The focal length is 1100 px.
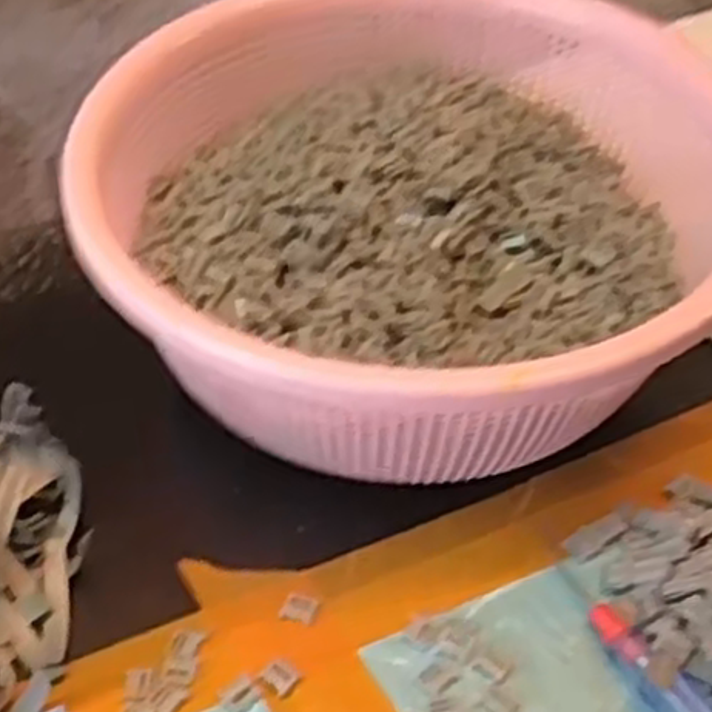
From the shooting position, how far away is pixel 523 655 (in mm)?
404

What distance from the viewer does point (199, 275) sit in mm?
457

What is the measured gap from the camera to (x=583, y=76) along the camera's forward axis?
55.3 cm

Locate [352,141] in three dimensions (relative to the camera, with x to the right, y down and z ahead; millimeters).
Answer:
(-3, -94, 521)

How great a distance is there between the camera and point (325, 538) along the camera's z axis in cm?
49.7

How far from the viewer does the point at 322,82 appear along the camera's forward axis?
1.825 ft

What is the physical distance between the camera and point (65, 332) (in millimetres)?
537

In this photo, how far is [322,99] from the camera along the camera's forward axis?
1.805ft

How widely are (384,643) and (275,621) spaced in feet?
0.139

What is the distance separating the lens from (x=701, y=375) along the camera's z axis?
516 millimetres

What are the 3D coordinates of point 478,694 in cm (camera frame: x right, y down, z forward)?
(4.5, 12.3, 39.1)

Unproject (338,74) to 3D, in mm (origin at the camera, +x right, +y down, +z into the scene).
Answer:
(-10, -131, 558)

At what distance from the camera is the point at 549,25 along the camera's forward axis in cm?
55.3
